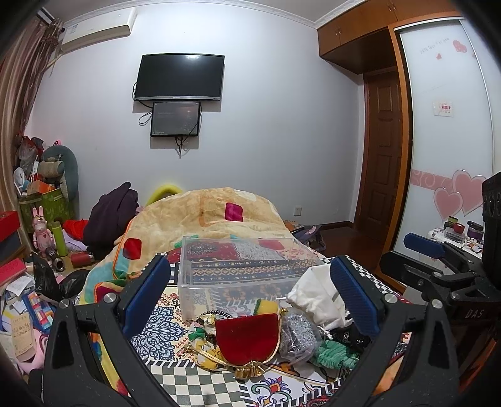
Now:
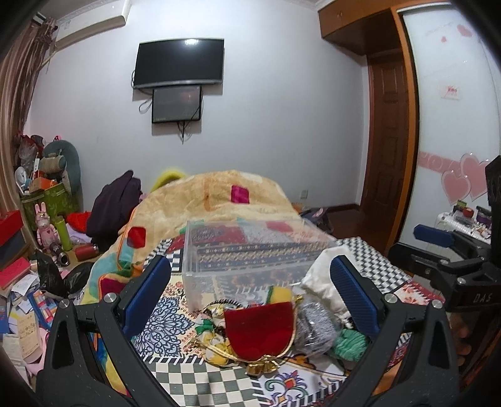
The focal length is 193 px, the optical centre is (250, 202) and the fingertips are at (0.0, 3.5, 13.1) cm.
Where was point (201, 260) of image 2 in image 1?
[194, 274]
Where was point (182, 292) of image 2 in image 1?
[176, 303]
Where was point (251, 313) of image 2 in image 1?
[240, 322]
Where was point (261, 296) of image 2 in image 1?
[250, 308]
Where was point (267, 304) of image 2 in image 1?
[255, 315]
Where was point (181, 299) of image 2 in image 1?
[175, 308]
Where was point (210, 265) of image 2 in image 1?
[203, 278]
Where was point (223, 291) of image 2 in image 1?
[214, 303]
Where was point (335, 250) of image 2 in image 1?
[320, 268]
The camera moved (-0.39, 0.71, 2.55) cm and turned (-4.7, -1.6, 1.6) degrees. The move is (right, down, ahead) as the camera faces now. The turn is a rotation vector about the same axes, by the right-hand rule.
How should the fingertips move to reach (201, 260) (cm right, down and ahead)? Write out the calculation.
Match in image 1: (194, 274)
Lens distortion: small
Without the rotation = (194, 274) rotated by (4.7, 1.6, -1.6) degrees = (203, 257)
Parallax in y = 257 - 260 = -3 px, too small to triangulate
Depth by eye ≈ 36.5 cm
Right of the camera ≈ -10.0 cm
Down from the camera ≈ 11.7 cm
Offset = (right, down, depth) - fingertips = (-10.0, 11.7, 36.5) - (0.0, 3.5, 13.1) = (-10.0, 8.2, 23.4) cm
Between the fingers? no
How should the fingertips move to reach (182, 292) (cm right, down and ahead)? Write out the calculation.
Match in image 1: (176, 303)
Lens distortion: too large to triangulate
Depth by eye ≈ 27.3 cm
Right of the camera ≈ -11.1 cm
Down from the camera ≈ 14.7 cm
Offset = (right, down, depth) - fingertips = (-11.1, 14.7, 27.3) - (0.0, 3.5, 13.1) = (-11.1, 11.2, 14.2) cm
Between the fingers? no
